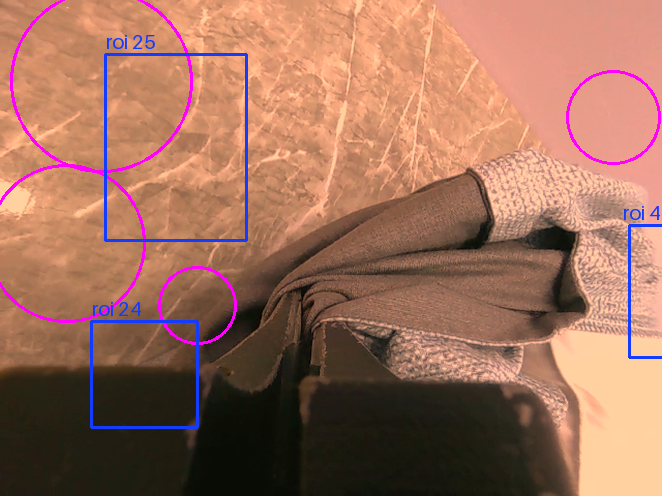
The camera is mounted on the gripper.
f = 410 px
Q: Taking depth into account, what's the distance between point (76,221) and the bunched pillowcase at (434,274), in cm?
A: around 19.8 cm
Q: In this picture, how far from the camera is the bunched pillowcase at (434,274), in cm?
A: around 14.2 cm
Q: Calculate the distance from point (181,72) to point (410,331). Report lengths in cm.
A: around 22.7 cm
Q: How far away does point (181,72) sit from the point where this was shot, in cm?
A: around 25.8 cm
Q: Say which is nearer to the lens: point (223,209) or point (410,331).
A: point (410,331)
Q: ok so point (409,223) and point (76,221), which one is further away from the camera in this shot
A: point (76,221)
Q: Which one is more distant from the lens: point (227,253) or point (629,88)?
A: point (629,88)
